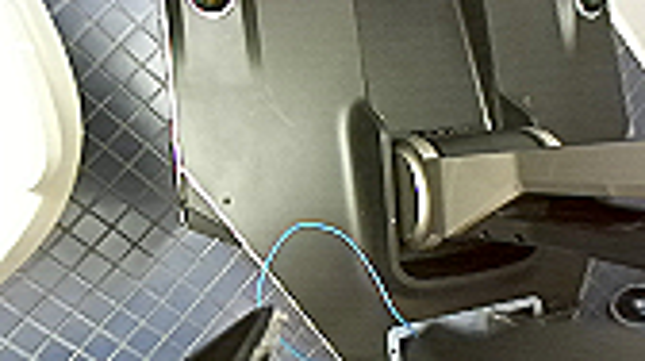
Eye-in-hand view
- Please verify whether the lens is less than 34 cm from point (205,320). True or false?
= False
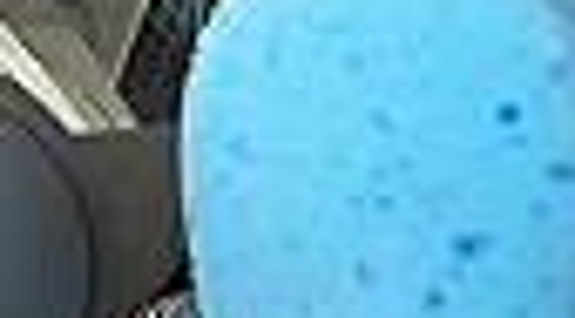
- Please verify whether the lens is less than 10 cm from point (71,280). True or false?
= False
